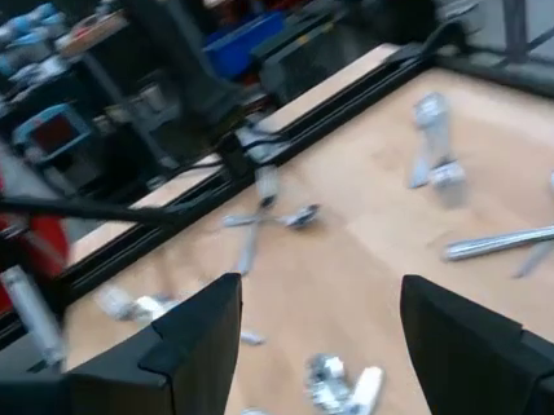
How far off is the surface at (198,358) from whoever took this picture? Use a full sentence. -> The surface at (198,358) appears at a camera distance of 6.8 centimetres.
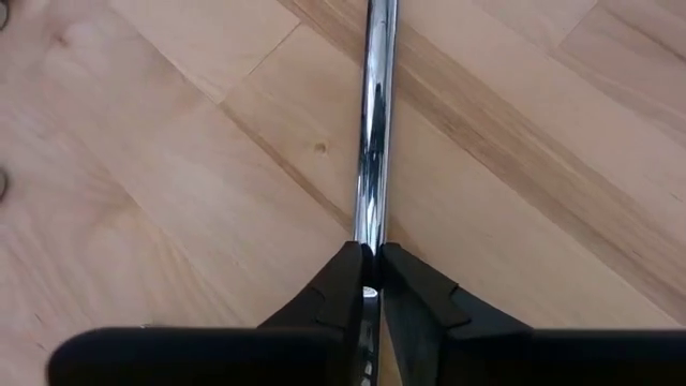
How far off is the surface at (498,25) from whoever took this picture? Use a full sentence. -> The surface at (498,25) appears at a camera distance of 12.4 centimetres.
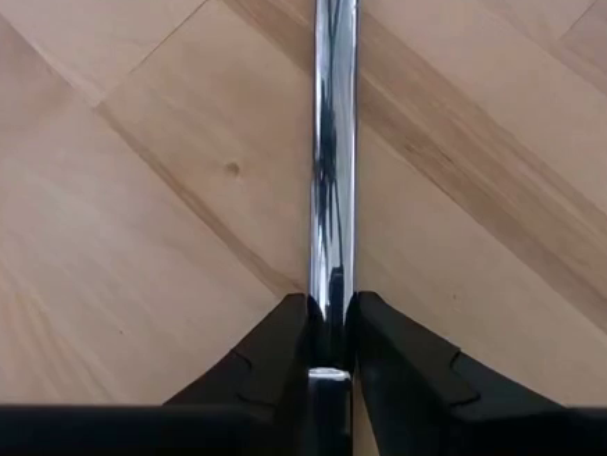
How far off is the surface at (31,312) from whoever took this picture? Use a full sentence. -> The surface at (31,312) appears at a camera distance of 10.0 centimetres.
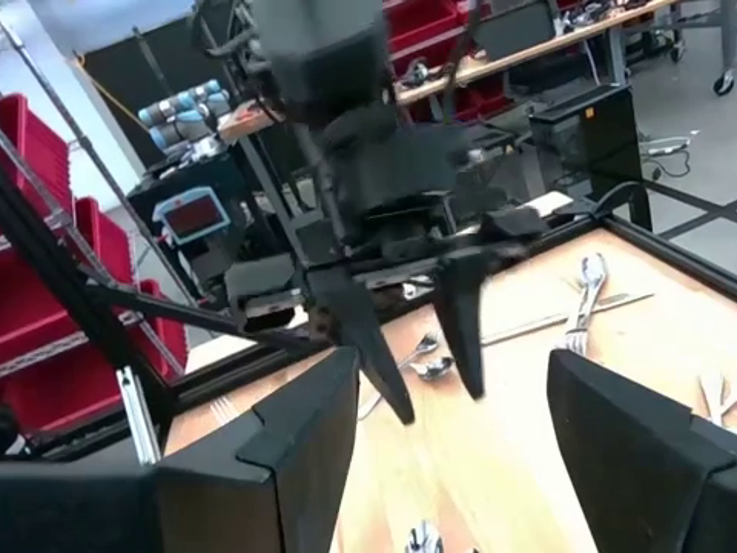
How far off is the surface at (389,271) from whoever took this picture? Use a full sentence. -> The surface at (389,271) appears at a camera distance of 28.2 centimetres.
